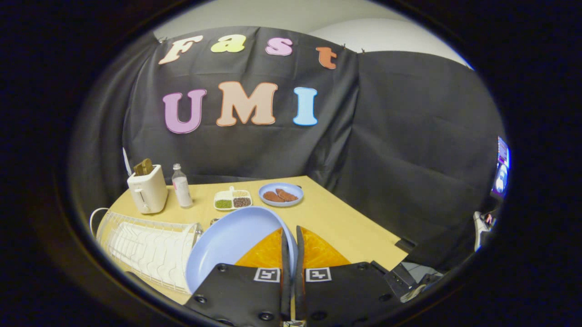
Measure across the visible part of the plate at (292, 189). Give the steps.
Physical size ≈ 19.9 cm
Edge pixels: (258, 194), (303, 194)
Size in the image = 303 − 258 = 45 px
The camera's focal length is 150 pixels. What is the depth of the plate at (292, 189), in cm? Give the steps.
Depth = focal length × physical size / size in the image = 150 × 19.9 / 45 = 66.3 cm
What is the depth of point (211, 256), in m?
0.165
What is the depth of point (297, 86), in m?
0.859
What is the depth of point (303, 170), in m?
0.989
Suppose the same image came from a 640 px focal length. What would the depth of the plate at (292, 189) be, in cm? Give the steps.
Depth = focal length × physical size / size in the image = 640 × 19.9 / 45 = 283.0 cm
